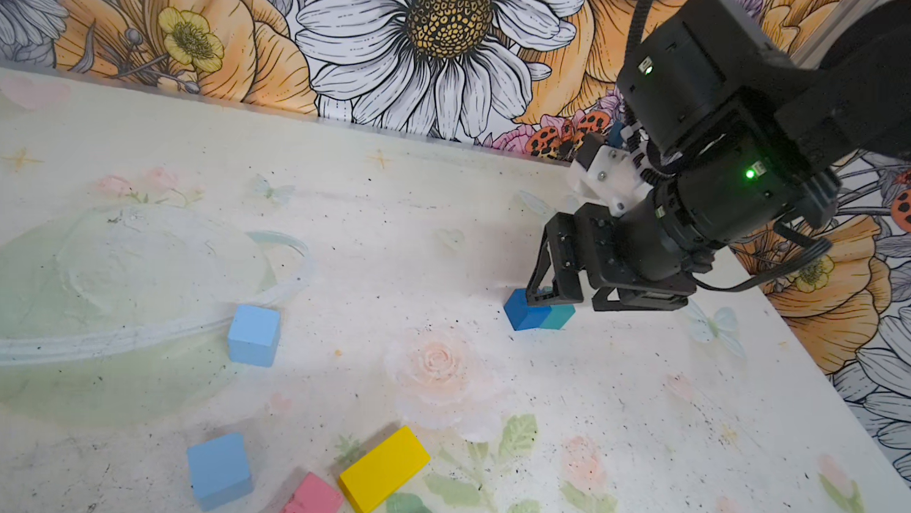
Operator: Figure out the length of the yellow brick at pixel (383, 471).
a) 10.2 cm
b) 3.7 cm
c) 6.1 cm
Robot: c
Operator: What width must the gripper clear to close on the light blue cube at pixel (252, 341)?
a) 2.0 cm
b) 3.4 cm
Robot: b
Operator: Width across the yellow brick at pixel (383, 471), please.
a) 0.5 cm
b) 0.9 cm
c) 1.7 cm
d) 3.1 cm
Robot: d
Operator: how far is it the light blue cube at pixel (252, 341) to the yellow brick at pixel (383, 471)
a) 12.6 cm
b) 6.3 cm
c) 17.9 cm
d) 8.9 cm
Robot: a
